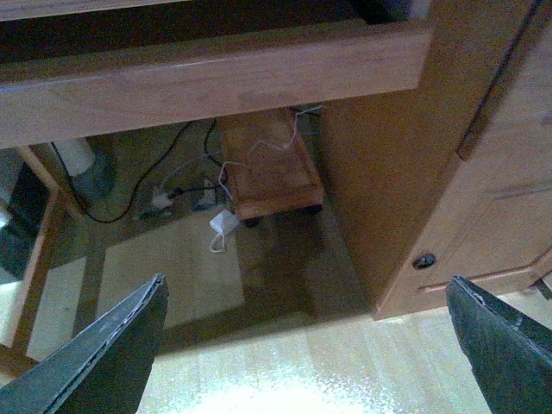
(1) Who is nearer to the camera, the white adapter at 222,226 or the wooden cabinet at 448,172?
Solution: the wooden cabinet
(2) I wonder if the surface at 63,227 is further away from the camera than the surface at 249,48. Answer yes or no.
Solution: yes
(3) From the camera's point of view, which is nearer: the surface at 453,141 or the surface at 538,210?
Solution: the surface at 453,141
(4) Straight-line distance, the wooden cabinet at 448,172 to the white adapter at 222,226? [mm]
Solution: 689 mm
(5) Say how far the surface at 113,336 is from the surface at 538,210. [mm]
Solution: 629 mm
